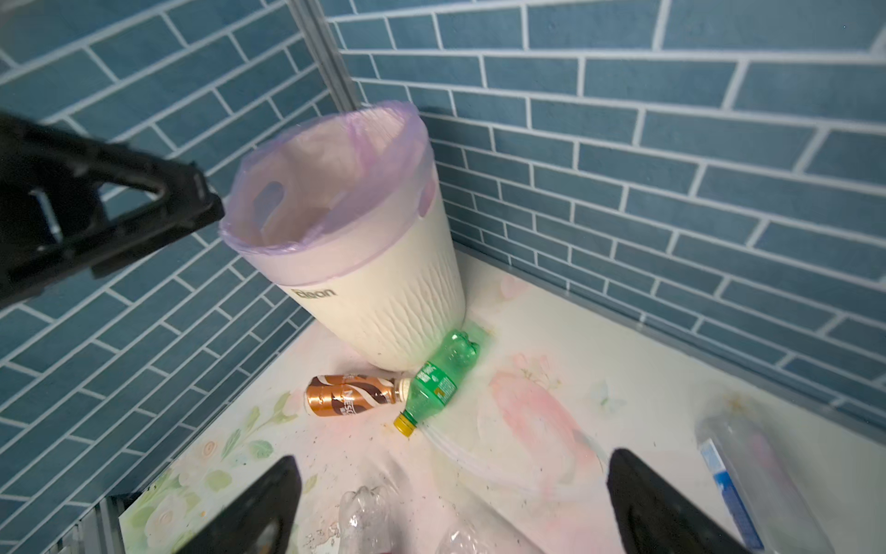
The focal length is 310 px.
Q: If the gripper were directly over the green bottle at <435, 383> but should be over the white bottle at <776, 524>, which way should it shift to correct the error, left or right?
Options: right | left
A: right
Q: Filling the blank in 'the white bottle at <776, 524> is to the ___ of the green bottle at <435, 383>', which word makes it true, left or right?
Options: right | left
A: right
